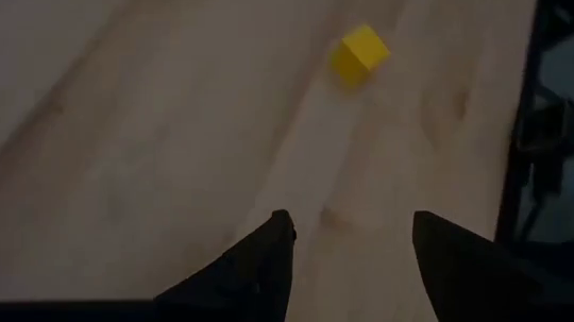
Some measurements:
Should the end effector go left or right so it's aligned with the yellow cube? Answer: right
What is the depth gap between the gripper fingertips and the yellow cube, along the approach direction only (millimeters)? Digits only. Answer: 175
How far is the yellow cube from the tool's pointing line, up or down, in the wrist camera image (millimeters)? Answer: up: 47
